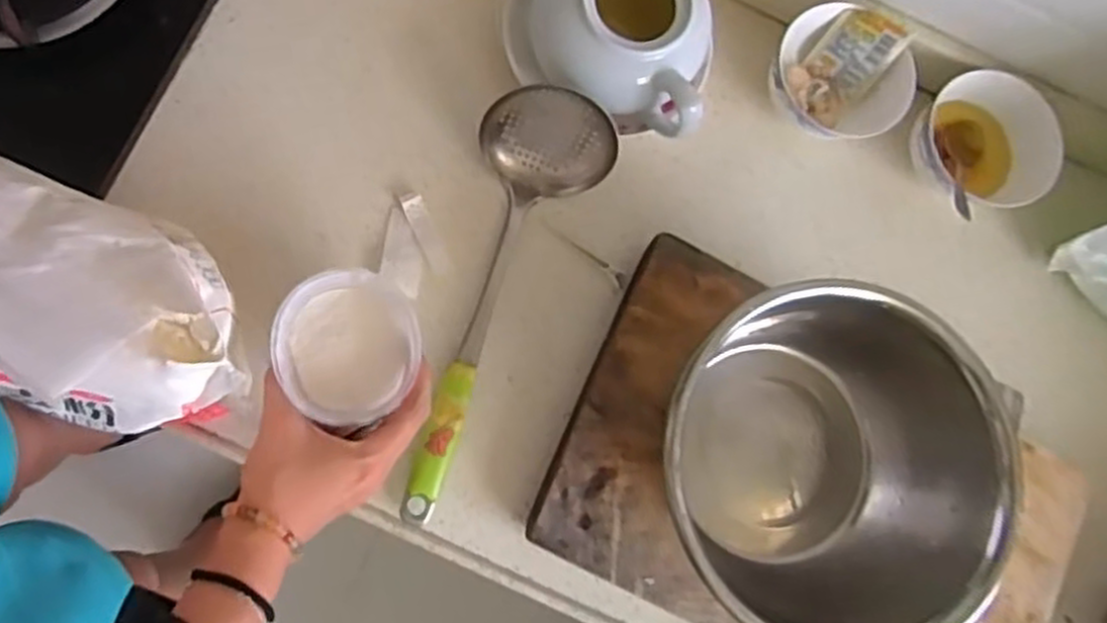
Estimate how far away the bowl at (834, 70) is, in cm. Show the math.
Opposite edges: (770, 70), (916, 70)
Real size ≈ 12.3 cm
Apparent size = 916 - 770 = 146 px
Focal length ≈ 780 px
Distance = focal length · real size / apparent size = 780 · 12.3 / 146 = 65.7 cm
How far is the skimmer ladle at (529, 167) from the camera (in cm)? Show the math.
Opposite edges: (607, 114), (399, 512)
Real size ≈ 34.2 cm
Apparent size = √((607 - 399)² + (512 - 114)²) = 449 px
Distance = focal length · real size / apparent size = 780 · 34.2 / 449 = 59.4 cm
